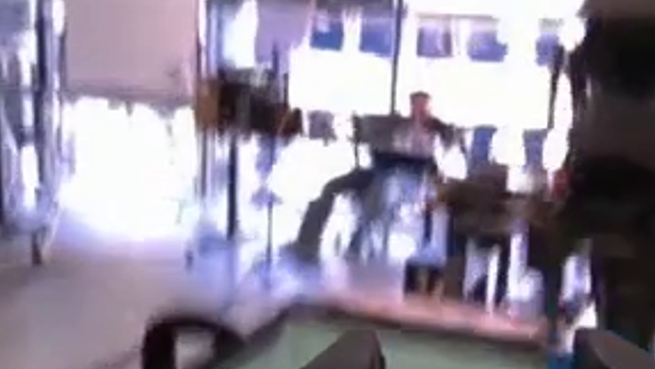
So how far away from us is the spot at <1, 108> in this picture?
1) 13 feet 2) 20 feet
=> 1)
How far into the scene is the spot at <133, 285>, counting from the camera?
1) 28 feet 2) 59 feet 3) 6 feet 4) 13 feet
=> 4)
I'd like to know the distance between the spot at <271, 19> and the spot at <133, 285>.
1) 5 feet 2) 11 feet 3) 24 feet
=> 1)
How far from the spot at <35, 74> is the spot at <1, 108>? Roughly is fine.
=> 1 foot
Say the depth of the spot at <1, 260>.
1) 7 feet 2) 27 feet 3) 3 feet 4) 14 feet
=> 4)
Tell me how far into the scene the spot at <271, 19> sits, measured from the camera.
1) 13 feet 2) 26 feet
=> 1)
